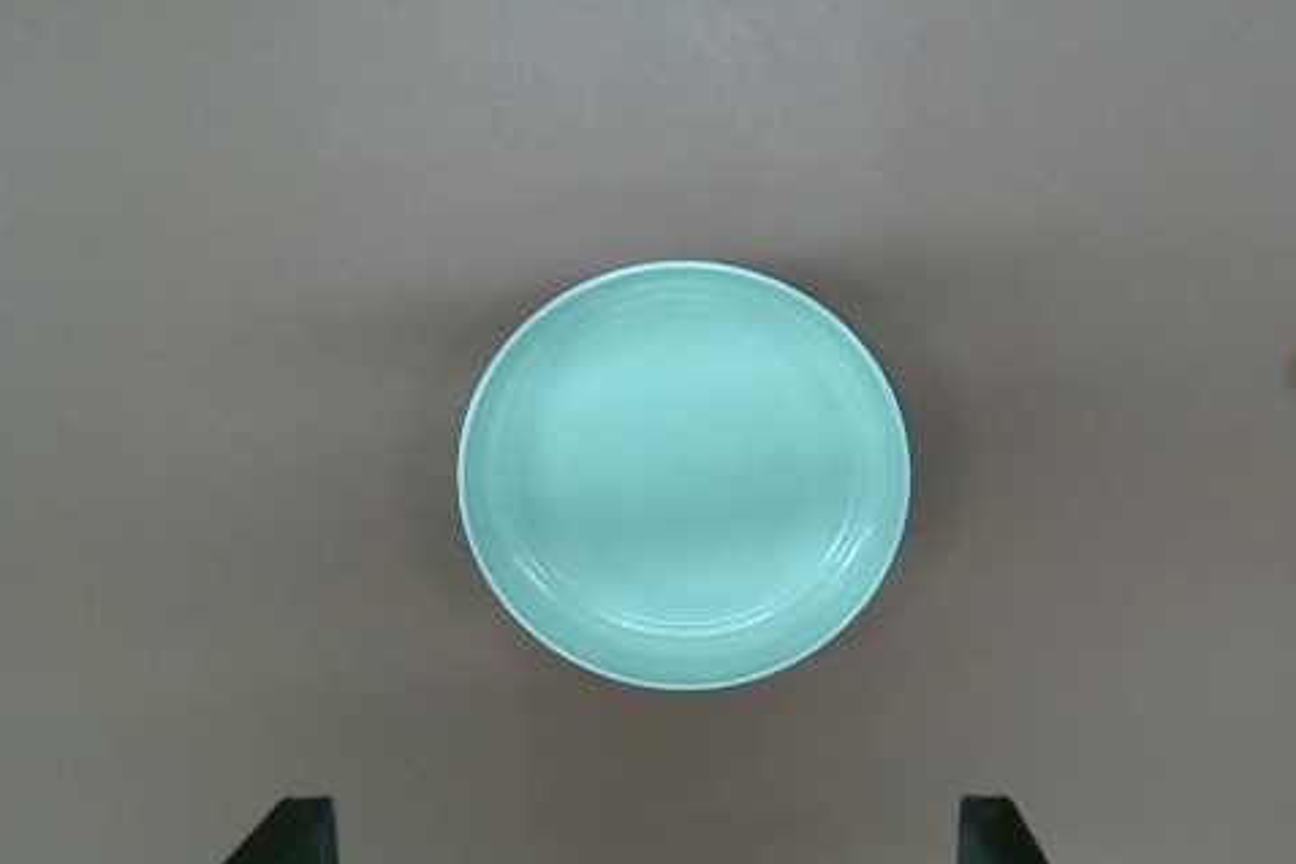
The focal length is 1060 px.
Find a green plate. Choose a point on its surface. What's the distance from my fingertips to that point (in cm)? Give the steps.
Where the fingertips would meet: at (651, 820), depth ≈ 16.4 cm
Green plate: at (683, 471), depth ≈ 48.0 cm
Forward = object depth - fingertip depth = 48.0 - 16.4 = 31.6 cm
Right of the fingertips ≈ -0.5 cm
Down from the fingertips ≈ -4.0 cm
Total distance = √(forward² + right² + down²) = √(31.6² + (-0.5)² + (-4.0)²) = 31.9 cm
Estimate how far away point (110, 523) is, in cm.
48.6
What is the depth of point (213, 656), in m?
0.50
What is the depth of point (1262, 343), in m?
0.47
